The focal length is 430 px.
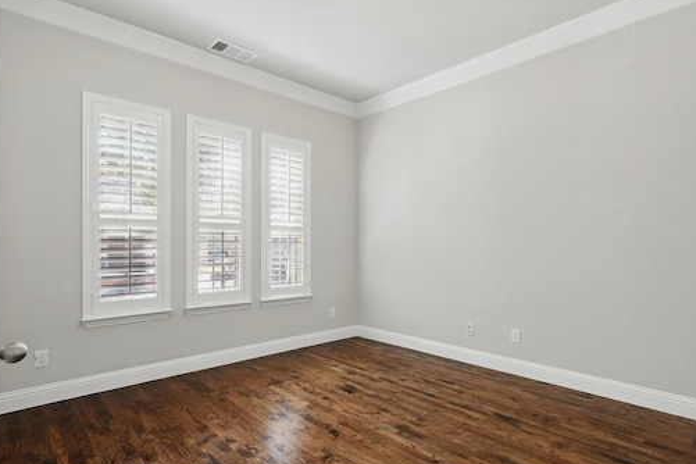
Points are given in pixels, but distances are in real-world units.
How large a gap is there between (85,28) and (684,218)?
463cm

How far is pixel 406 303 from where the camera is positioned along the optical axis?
15.8 ft

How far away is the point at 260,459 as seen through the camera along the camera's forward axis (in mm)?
2375

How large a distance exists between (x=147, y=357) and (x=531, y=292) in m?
3.35

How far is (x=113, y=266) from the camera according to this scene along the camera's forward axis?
3.62 meters

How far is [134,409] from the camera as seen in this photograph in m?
3.15

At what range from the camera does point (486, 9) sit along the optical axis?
129 inches

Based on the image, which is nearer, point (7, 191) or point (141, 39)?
point (7, 191)

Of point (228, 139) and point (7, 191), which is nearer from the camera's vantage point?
point (7, 191)

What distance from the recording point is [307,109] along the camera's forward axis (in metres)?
5.02

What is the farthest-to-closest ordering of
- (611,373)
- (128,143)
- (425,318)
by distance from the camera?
1. (425,318)
2. (128,143)
3. (611,373)

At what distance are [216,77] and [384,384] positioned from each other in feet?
10.6

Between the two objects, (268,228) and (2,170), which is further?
(268,228)

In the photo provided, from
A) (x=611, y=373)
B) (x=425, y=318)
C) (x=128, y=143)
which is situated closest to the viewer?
(x=611, y=373)

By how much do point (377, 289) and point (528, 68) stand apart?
9.36 feet

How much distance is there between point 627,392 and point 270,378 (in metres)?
2.84

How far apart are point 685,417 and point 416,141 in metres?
3.39

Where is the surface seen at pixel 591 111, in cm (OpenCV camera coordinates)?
(193, -95, 331)

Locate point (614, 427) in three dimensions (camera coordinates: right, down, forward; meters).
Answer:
(1.72, 1.26, 2.63)

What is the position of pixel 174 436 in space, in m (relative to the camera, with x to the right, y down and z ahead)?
(-1.05, 1.25, 2.69)

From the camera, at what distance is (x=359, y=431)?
2.69 metres

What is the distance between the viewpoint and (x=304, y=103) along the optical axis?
16.3 feet

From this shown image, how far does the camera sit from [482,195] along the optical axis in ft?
13.4
